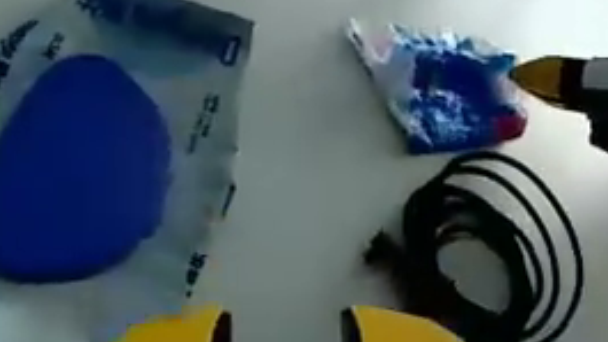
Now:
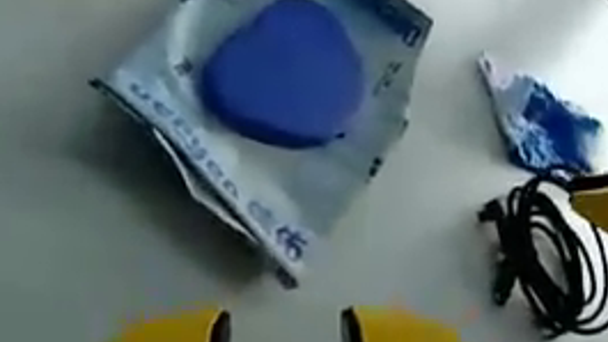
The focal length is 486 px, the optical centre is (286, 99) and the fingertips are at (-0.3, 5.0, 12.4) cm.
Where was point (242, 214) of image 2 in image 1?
out of view
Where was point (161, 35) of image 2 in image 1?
out of view
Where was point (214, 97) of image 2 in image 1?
out of view
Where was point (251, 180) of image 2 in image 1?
out of view
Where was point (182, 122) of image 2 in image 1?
out of view
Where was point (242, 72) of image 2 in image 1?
[5, 203]
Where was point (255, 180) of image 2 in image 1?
[46, 339]
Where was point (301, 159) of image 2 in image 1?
[103, 286]
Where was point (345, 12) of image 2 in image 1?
[135, 53]
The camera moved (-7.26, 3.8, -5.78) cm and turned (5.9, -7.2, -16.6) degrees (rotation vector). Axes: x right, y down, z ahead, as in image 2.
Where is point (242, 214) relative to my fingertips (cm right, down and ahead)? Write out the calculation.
Same point in image 1: out of view, so can't triangulate
Depth by eye ≈ 16.5 cm
Right of the camera = (x - centre x) * depth / focal length = (242 - 286) * 16.5 / 486 = -1.5 cm
Down from the camera = (y - centre y) * depth / focal length = (214 - 99) * 16.5 / 486 = 3.9 cm
Offset = (right, down, depth) - fingertips = (-1.5, 3.9, 16.5) - (-0.3, 5.0, 12.4) = (-1.2, -1.1, 4.1) cm
If I closed now, would that point be between the fingertips? no
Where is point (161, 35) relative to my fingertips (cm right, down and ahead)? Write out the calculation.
Same point in image 1: out of view, so can't triangulate
Depth by eye ≈ 20.1 cm
Right of the camera = (x - centre x) * depth / focal length = (161 - 286) * 20.1 / 486 = -5.2 cm
Down from the camera = (y - centre y) * depth / focal length = (35 - 99) * 20.1 / 486 = -2.6 cm
Offset = (right, down, depth) - fingertips = (-5.2, -2.6, 20.1) - (-0.3, 5.0, 12.4) = (-4.9, -7.6, 7.7) cm
If I closed now, would that point be between the fingertips? no
